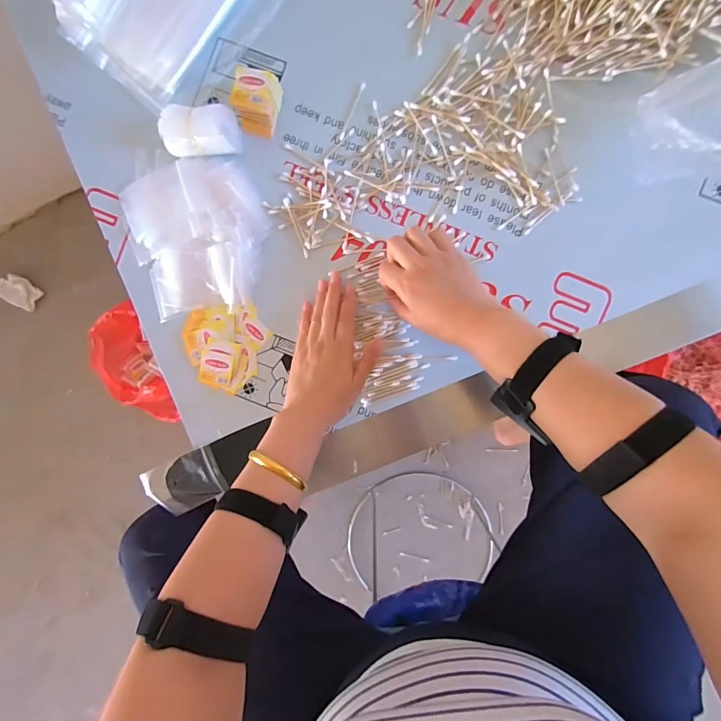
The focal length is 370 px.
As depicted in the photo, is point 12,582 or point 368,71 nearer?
point 368,71

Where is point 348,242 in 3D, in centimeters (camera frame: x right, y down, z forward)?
(-1.5, -14.4, 45.9)

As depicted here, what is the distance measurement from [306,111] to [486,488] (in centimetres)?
85.5

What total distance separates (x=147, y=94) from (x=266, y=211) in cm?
22.0

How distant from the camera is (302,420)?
0.386 m

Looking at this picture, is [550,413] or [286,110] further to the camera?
[286,110]

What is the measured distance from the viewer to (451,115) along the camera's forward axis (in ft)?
1.453

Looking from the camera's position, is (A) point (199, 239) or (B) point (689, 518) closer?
(B) point (689, 518)

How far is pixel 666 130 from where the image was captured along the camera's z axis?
35.2cm

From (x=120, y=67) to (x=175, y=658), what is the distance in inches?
25.03

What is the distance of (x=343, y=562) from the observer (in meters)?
0.931

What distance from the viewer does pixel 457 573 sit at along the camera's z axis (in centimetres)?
91.0

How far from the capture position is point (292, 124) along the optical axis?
0.463 m

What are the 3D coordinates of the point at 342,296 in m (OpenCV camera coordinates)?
(-0.022, -0.075, 0.441)

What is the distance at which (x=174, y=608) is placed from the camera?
10.28 inches

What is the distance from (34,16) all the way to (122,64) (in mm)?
108

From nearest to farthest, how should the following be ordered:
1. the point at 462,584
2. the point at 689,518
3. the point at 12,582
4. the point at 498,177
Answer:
the point at 689,518 → the point at 498,177 → the point at 462,584 → the point at 12,582

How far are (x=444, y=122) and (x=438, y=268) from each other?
0.673 ft

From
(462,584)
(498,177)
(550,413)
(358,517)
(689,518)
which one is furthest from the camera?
(358,517)

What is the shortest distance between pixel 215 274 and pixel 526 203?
383 millimetres

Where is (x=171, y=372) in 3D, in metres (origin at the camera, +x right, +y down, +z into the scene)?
(-0.239, 0.015, 0.475)

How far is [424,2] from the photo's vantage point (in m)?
0.451

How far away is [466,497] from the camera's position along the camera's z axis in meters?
0.916
